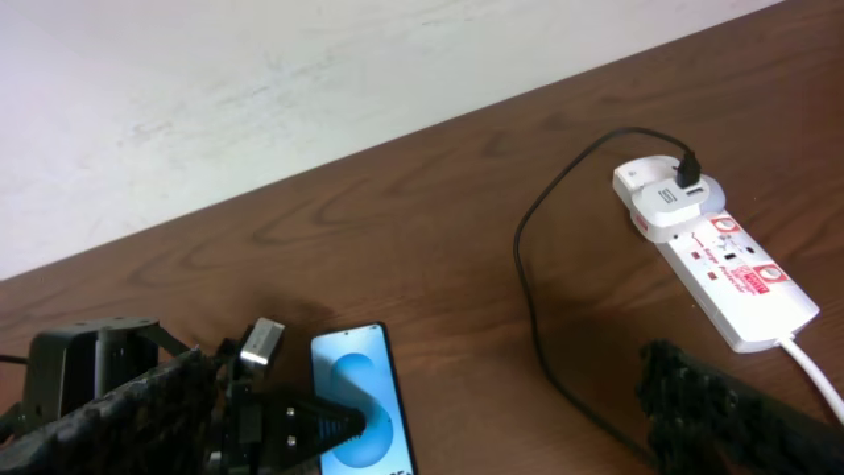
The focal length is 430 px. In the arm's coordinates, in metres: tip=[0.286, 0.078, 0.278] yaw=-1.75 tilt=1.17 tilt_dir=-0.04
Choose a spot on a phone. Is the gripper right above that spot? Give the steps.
Phone: at (356, 381)
Spot straight below the gripper: below the image
Gap right in the image ≈ -0.148 m
Gap up in the image ≈ 0.126 m
Image right, in the arm's axes = (cos(yaw), sin(yaw)) = (cos(-1.75), sin(-1.75)) = (-0.178, -0.984)
Image up, in the arm's axes = (-sin(yaw), cos(yaw)) = (0.984, -0.178)
Move = gap right · image right + gap up · image up = -0.148 · (-0.178, -0.984) + 0.126 · (0.984, -0.178) = (0.150, 0.123) m
New position = tip + move = (0.286, 0.078) + (0.150, 0.123) = (0.436, 0.201) m
Distance to move = √(0.150² + 0.123²) = 0.194 m
Lined up (within 0.02 m)? 0.194 ≥ 0.02, so no
